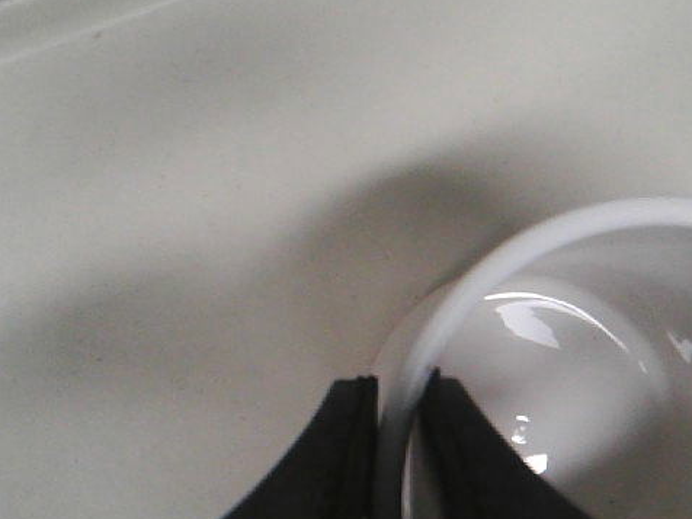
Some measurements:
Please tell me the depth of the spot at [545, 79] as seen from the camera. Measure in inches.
7.8in

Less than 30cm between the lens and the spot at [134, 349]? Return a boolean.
true

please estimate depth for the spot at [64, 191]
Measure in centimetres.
17.6cm

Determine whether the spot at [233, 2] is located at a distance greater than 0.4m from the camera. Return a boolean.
false

